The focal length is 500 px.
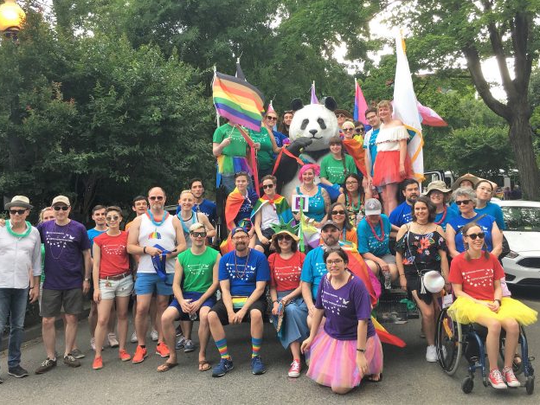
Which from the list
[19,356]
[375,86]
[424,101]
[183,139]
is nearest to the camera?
[19,356]

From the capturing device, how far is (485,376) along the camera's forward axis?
4.15m

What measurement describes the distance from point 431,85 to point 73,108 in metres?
11.2

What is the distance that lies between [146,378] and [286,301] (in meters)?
1.56

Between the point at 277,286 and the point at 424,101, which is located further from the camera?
the point at 424,101

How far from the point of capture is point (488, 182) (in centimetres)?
544

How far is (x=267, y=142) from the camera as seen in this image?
693 centimetres

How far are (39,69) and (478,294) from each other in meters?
7.48

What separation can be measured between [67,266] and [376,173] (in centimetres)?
385

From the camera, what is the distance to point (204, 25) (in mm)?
16589

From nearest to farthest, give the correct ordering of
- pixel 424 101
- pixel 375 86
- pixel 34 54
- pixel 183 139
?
pixel 34 54
pixel 183 139
pixel 375 86
pixel 424 101

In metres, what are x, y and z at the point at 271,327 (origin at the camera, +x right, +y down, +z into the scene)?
(0.02, 1.68, 6.68)

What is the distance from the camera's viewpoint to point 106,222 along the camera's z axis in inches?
234

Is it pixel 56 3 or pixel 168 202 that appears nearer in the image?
pixel 56 3

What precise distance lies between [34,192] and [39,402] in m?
4.68

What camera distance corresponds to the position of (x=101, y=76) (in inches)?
348

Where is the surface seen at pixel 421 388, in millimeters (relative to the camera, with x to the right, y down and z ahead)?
(1310, 1618, 4323)

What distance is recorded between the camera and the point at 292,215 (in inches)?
234

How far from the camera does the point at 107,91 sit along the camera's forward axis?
8837mm

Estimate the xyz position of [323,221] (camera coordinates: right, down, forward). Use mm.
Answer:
(605, 212, 5661)

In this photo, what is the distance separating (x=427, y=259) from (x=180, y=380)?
8.71 ft

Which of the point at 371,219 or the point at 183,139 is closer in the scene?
the point at 371,219

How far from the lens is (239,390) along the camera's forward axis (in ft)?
14.6
